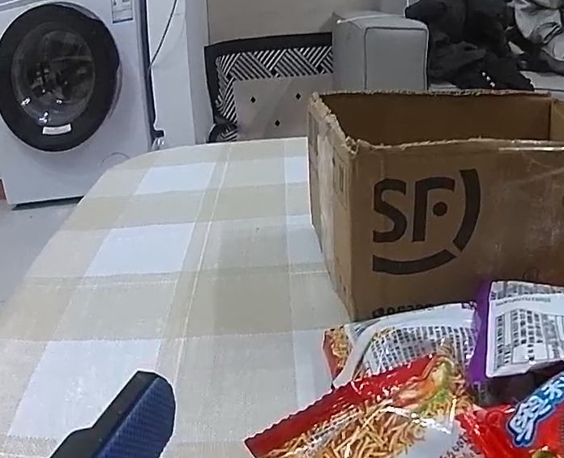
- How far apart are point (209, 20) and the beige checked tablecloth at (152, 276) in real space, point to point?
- Roughly 236.6 centimeters
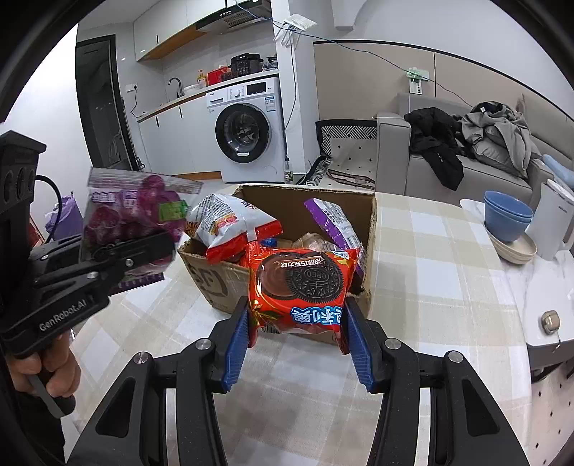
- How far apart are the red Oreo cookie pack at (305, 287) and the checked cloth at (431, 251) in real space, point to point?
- Roughly 35.7 centimeters
